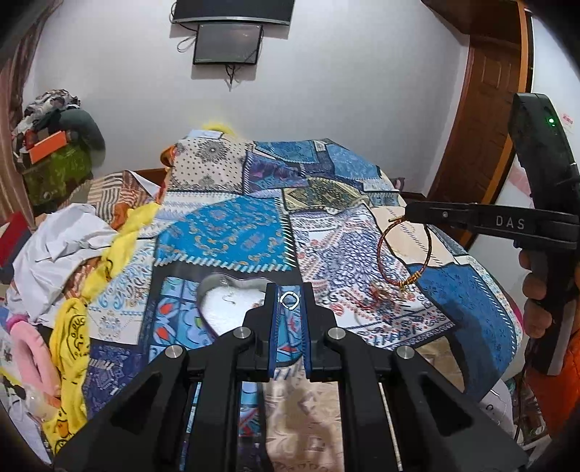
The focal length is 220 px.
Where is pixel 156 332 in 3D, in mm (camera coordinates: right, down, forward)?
(-159, 117, 210)

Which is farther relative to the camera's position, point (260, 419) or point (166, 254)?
point (166, 254)

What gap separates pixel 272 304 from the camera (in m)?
0.10

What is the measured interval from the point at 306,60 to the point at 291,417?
1643 millimetres

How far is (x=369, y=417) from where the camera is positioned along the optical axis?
0.04 metres

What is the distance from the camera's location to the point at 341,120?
1.48m

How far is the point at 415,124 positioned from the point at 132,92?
2.25 m

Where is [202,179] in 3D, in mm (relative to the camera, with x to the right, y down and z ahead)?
(-246, -154, 579)

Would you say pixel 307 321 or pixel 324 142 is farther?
pixel 324 142

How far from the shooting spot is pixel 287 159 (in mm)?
802

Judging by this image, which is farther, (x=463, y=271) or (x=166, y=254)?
(x=463, y=271)

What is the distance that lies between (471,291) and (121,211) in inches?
41.77

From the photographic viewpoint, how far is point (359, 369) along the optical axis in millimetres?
56

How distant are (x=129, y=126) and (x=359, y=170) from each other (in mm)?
1476

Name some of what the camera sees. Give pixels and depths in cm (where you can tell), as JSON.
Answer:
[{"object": "wooden door", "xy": [482, 109]}, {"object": "screen", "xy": [228, 44]}, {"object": "small silver ring", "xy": [289, 300]}, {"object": "bracelet", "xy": [402, 254]}, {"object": "purple heart-shaped tin", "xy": [221, 305], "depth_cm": 23.8}]

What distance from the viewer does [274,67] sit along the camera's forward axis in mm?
1140

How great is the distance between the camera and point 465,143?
1433 mm

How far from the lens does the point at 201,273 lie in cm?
28.6
